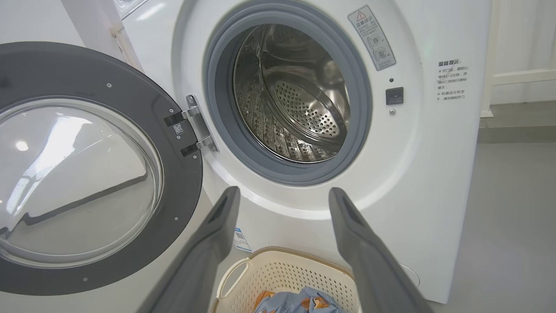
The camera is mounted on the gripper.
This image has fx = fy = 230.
The distance from the camera to pixel (313, 177) is 438 millimeters.
Taking depth into account, pixel (313, 177) and pixel (168, 173) are 295 millimeters apart.
Of pixel (63, 282) and pixel (470, 239), the one sitting further away is pixel (470, 239).
